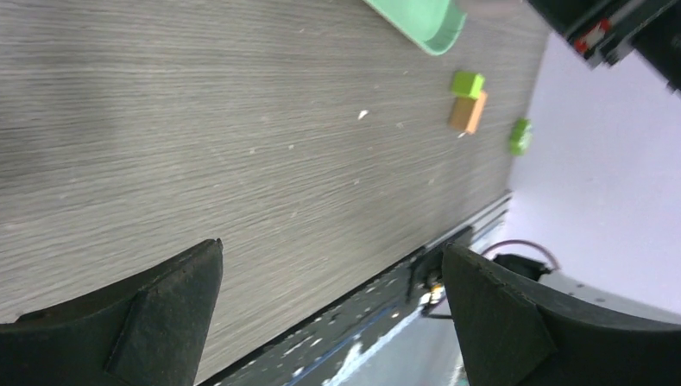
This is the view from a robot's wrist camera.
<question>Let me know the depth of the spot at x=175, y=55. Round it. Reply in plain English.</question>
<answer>Relative to the camera, the spot at x=175, y=55 sits at a depth of 19 cm.</answer>
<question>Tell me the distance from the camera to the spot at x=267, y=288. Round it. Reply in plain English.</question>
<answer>Looking through the camera, the spot at x=267, y=288 is about 30 cm away.</answer>
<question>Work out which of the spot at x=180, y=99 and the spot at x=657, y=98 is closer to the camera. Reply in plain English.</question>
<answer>Comparing the spot at x=180, y=99 with the spot at x=657, y=98, the nearer to the camera is the spot at x=180, y=99.</answer>
